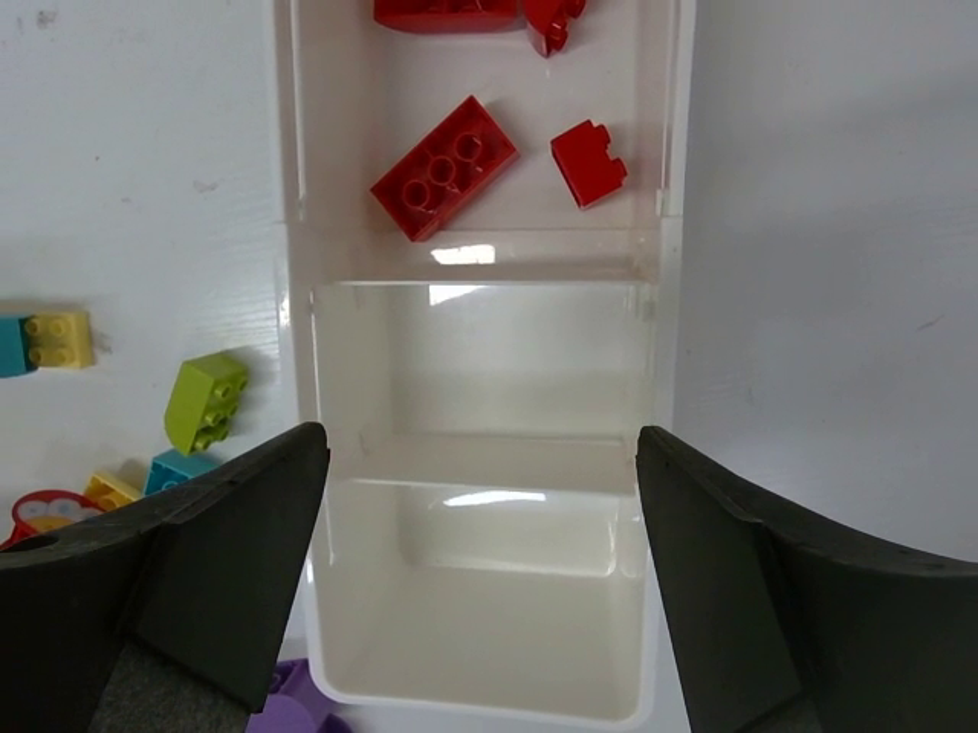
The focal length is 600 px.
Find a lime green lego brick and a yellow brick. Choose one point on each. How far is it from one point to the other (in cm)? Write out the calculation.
Lime green lego brick: at (208, 388), depth ~ 30.2 cm
Yellow brick: at (58, 336), depth ~ 32.9 cm
Gap in the image plane ~ 10.1 cm
Depth gap = 32.9 - 30.2 = 2.7 cm
Total distance = sqrt(gap in the image plane**2 + depth gap**2) = sqrt(10.1**2 + 2.7**2) = 10.5 cm
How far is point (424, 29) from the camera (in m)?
0.276
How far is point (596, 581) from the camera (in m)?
0.319
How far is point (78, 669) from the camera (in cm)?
6.5
